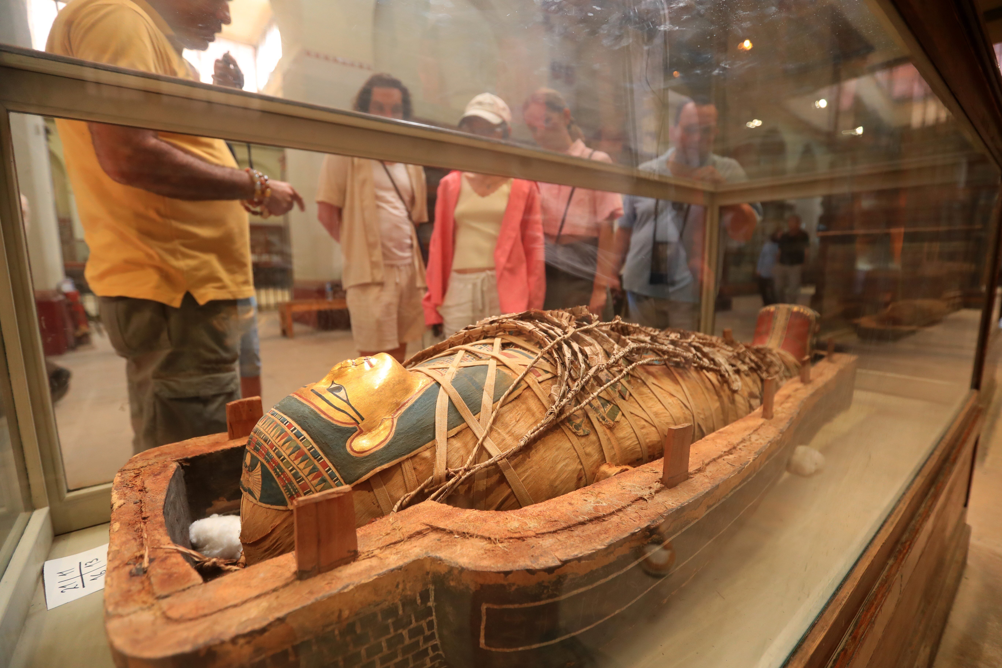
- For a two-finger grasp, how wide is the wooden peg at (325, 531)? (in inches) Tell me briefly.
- 3.0 inches or so.
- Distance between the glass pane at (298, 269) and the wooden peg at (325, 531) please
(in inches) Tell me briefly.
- It comes to 28.8 inches.
